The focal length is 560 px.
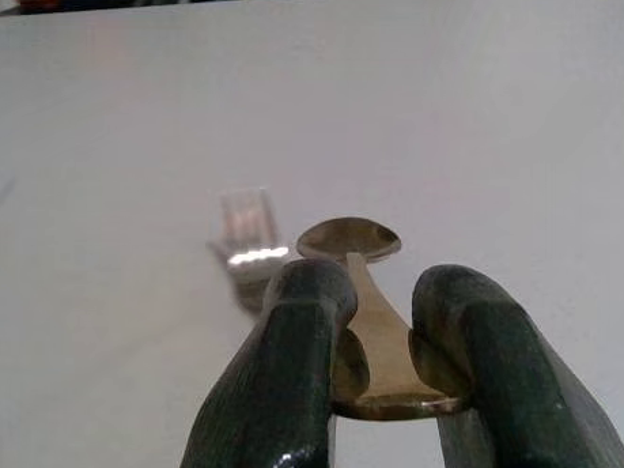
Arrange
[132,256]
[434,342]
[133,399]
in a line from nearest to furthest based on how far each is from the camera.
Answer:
[434,342]
[133,399]
[132,256]

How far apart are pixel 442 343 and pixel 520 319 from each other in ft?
0.040

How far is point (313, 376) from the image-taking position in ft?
0.214

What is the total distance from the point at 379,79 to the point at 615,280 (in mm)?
245

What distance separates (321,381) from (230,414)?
11mm

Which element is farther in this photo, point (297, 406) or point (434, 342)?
point (434, 342)

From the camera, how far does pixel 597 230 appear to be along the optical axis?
0.239m

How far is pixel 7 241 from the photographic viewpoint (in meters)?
0.264

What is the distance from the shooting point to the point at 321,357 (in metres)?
0.068

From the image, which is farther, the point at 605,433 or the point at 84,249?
the point at 84,249

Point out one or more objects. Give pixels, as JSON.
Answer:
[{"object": "spoon", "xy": [355, 263]}]

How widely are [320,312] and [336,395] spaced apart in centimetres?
1.2

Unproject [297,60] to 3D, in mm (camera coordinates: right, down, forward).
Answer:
(-12, -141, 453)

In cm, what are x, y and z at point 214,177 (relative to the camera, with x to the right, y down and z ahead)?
(-5.1, -3.0, 29.6)

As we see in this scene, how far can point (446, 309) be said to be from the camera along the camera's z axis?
82mm

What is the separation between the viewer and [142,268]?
23.9 centimetres

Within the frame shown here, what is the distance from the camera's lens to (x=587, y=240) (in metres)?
0.234

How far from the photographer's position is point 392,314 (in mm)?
102
